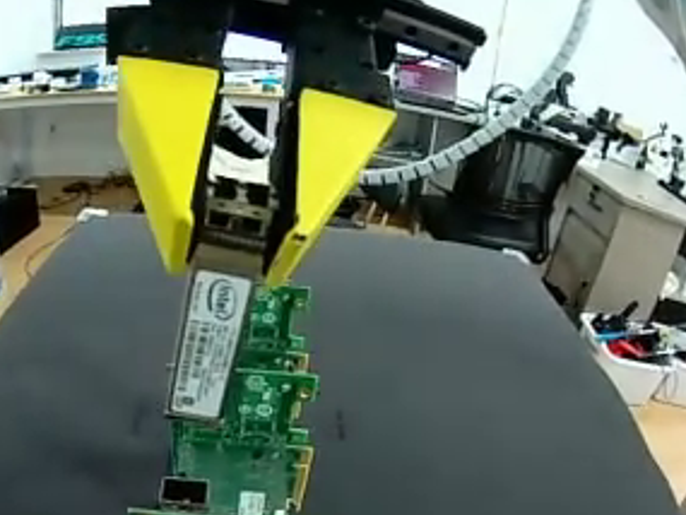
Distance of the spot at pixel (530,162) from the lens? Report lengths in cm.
~194.4 cm.
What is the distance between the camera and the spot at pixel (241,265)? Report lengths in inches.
~4.5 in.
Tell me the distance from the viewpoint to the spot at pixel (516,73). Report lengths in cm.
~297.8 cm.
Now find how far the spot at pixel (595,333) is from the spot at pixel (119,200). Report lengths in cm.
~259.4 cm.
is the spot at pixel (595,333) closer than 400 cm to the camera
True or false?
True.
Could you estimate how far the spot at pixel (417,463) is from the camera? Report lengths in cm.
~37.4 cm.
